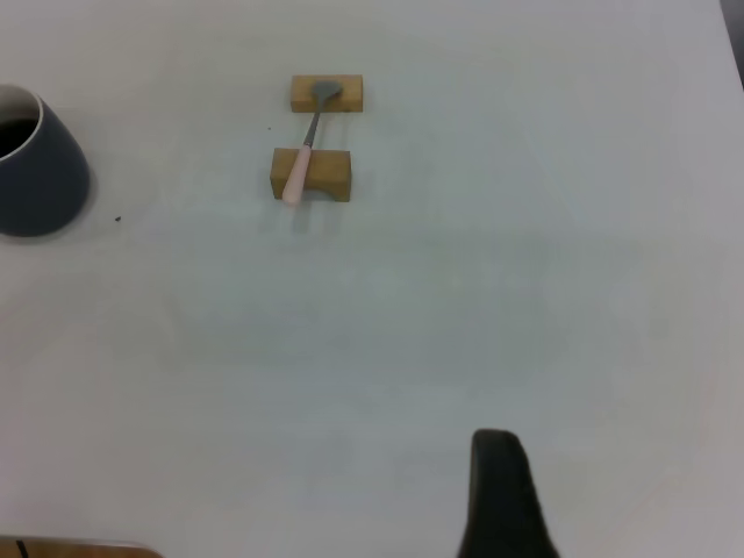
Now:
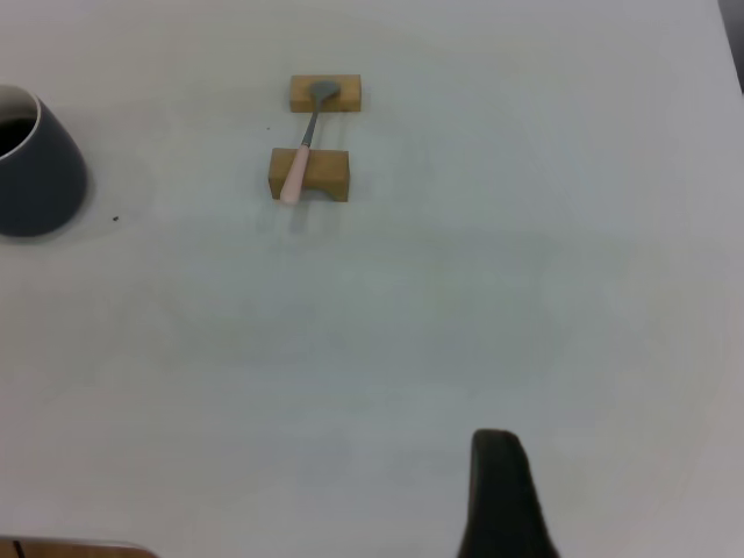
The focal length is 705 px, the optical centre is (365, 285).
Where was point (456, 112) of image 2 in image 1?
[457, 112]
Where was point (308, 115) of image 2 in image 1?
[310, 115]
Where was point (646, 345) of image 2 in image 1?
[648, 345]
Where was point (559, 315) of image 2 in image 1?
[561, 315]
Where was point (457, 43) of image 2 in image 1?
[458, 43]
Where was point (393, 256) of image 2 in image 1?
[395, 256]
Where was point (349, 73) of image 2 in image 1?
[351, 74]
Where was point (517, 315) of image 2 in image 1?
[519, 315]
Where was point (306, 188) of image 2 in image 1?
[308, 189]
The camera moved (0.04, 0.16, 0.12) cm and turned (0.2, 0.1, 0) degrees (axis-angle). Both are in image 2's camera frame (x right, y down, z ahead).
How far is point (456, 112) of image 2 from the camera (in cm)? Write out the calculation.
In image 1: (457, 112)
Lens distortion: small
With the camera's turn undone = (457, 112) rotated by (-0.2, -0.1, 0) degrees = (456, 115)
Disparity in y = 115 − 112 = 3 px, too small to triangulate
Depth ≈ 60.9 cm
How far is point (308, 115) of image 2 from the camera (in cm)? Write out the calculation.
In image 1: (310, 115)
Lens distortion: small
With the camera's turn undone = (310, 115) rotated by (-0.2, -0.1, 0) degrees = (309, 118)
Disparity in y = 118 − 115 = 3 px, too small to triangulate
Depth ≈ 60.6 cm
